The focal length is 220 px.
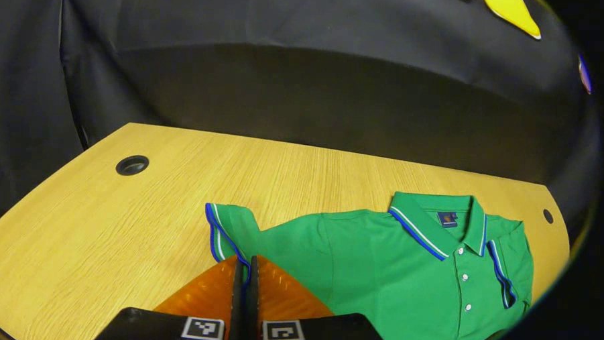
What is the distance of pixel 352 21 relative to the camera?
21.2cm

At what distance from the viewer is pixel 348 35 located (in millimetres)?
226

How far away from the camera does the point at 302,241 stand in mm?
228

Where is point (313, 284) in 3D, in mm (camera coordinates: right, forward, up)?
(17, 186, -127)

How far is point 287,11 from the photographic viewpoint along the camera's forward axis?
0.21 meters

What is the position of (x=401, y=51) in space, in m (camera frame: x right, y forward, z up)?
(0.149, 0.233, 0.179)

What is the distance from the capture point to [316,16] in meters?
0.21

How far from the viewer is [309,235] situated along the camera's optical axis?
0.778 ft

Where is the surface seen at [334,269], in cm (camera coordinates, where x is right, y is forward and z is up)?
(3.9, 20.6, -11.8)

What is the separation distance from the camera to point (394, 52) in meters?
0.24

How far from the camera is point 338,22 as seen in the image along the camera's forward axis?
0.706 ft

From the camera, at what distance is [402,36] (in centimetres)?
21.5
